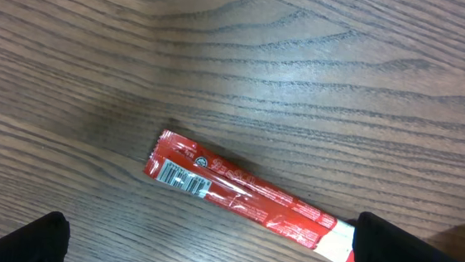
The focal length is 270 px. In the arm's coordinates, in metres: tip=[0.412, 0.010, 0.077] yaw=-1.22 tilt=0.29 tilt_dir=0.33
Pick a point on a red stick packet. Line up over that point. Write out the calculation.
Red stick packet: pixel (170, 167)
Where the gripper would land: (204, 167)
Gap right in the image: about -0.022 m
Gap up in the image: about -0.001 m
Image right, in the arm's axes = (cos(yaw), sin(yaw)) = (cos(-1.22), sin(-1.22)) = (0.344, -0.939)
Image up, in the arm's axes = (-sin(yaw), cos(yaw)) = (0.939, 0.344)
Move = gap right * image right + gap up * image up = -0.022 * (0.344, -0.939) + (-0.001) * (0.939, 0.344) = (-0.009, 0.020) m
Goal = tip + move = (0.412, 0.010) + (-0.009, 0.020) = (0.403, 0.030) m
Length of the move = sqrt((-0.009)^2 + 0.020^2) = 0.022 m
Lined up already (within 0.02 m)? 0.022 >= 0.02, so no
